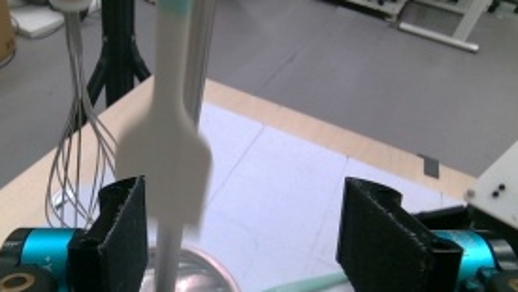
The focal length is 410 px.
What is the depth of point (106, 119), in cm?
58.4
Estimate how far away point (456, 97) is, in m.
2.12
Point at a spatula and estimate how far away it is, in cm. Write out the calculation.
Pixel: (162, 149)
Opposite edges: (121, 136), (198, 136)
Apparent size = 198 - 121 = 77 px
Physical size ≈ 4.1 cm
Depth = focal length * physical size / apparent size = 410 * 4.1 / 77 = 21.8 cm
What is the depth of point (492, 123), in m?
1.98
